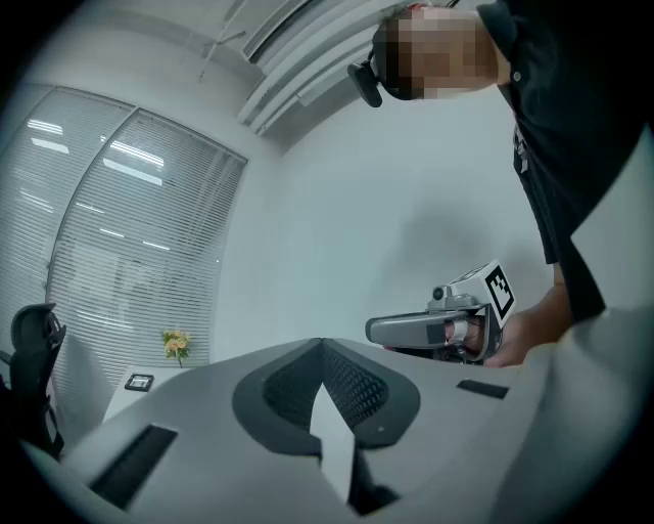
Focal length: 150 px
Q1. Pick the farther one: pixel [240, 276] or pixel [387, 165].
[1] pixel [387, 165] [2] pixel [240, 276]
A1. [2]

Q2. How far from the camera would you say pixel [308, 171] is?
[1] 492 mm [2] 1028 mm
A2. [2]

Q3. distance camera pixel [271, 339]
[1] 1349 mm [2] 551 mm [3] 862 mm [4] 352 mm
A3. [3]

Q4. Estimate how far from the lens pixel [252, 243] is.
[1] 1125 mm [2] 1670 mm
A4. [1]

